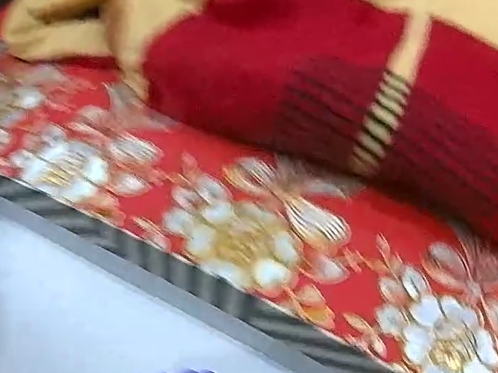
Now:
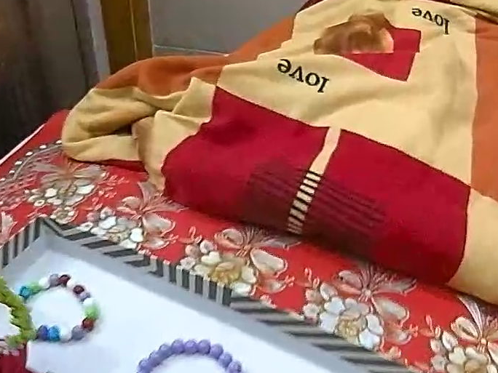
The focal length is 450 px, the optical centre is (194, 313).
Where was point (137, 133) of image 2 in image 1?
[109, 17]
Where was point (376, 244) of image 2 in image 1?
[495, 210]
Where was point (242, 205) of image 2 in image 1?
[276, 122]
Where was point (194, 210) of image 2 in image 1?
[193, 128]
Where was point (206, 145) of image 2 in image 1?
[215, 28]
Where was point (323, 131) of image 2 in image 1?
[402, 19]
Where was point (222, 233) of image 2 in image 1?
[239, 168]
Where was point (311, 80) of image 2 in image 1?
out of view
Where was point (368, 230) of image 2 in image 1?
[487, 185]
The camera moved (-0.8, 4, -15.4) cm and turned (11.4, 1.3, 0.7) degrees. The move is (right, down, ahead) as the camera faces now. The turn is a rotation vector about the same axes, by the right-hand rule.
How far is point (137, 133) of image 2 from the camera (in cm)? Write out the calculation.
Same point in image 1: (109, 17)
Lens distortion: too large to triangulate
Depth ≈ 44.8 cm
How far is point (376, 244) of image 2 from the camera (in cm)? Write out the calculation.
Same point in image 1: (495, 210)
Lens distortion: too large to triangulate
Depth ≈ 34.0 cm
